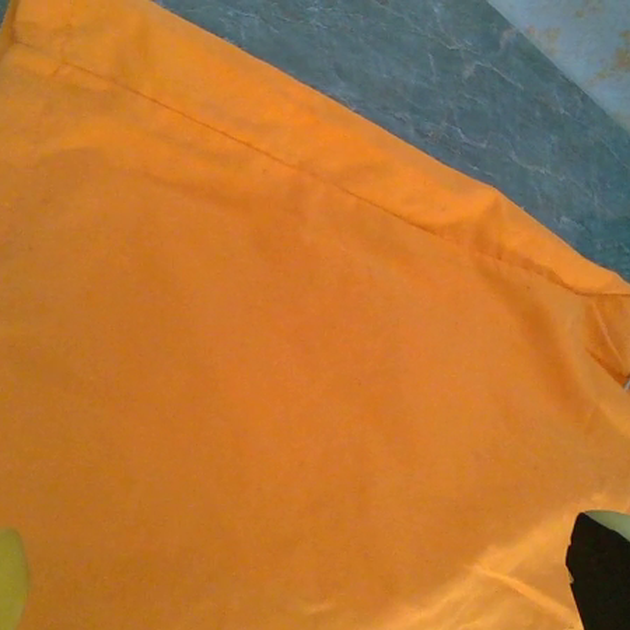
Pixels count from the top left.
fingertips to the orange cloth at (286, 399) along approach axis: 148 millimeters.
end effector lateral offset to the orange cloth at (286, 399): Left by 4 millimeters.
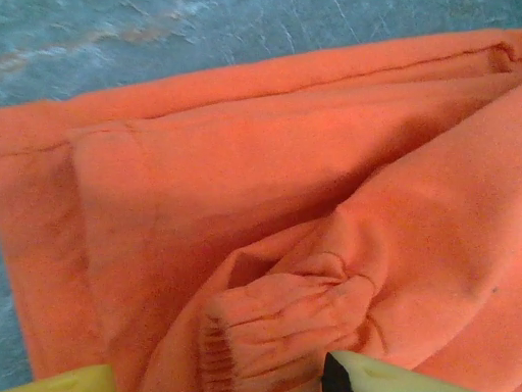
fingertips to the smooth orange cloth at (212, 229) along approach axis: 41 millimeters.
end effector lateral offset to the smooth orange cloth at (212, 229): Left by 2 millimeters.
